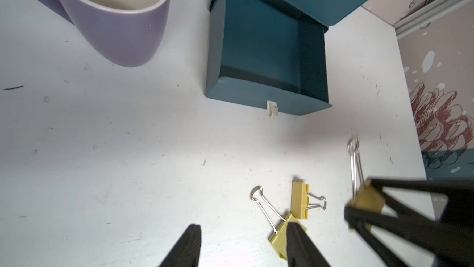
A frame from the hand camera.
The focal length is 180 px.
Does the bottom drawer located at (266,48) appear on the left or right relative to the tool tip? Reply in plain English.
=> Relative to the gripper, the bottom drawer located at (266,48) is on the right.
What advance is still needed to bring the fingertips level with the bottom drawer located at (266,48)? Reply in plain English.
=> The along-axis distance from the fingertips to the bottom drawer located at (266,48) works out to 288 millimetres.
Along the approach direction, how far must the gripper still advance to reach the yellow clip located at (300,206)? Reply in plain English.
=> Counting only the direction the gripper points, the yellow clip located at (300,206) is ahead of the jaw tips by 131 millimetres.
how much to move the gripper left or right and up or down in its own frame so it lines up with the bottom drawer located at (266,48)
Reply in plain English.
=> The alignment correction needed for the bottom drawer located at (266,48) in gripper coordinates is 39 millimetres right and 63 millimetres up.
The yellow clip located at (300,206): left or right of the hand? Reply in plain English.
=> In the photo, the yellow clip located at (300,206) is found to the right of the gripper.
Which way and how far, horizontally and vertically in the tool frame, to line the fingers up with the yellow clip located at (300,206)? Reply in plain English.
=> The in-plane displacement from the gripper axis to the yellow clip located at (300,206) amounts to 84 millimetres right and 136 millimetres down.
